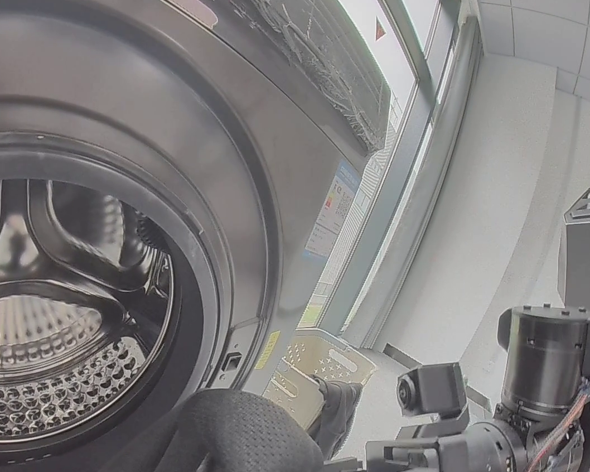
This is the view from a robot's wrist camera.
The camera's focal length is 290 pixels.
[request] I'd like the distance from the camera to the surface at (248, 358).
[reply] 31.3 cm
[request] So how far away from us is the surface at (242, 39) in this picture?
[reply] 17.3 cm
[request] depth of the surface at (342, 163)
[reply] 31.6 cm
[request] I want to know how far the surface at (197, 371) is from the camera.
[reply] 25.3 cm
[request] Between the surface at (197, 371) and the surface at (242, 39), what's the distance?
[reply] 28.0 cm
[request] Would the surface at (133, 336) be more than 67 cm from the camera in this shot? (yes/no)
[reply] no
